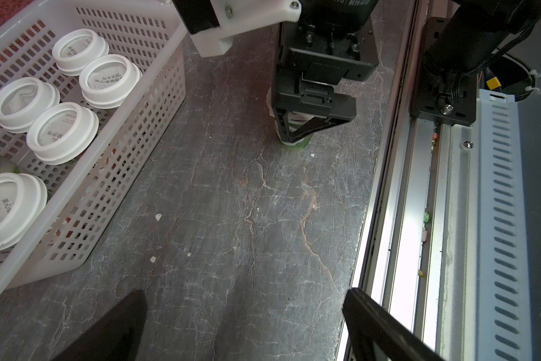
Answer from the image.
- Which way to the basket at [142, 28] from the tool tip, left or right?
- Left.
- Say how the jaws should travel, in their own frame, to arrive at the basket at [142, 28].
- 14.7 centimeters left / 13.8 centimeters up / 29.2 centimeters forward.
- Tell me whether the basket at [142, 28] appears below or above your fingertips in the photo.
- Above.
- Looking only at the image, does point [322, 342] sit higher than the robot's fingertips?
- No.
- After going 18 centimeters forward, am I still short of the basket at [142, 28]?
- yes
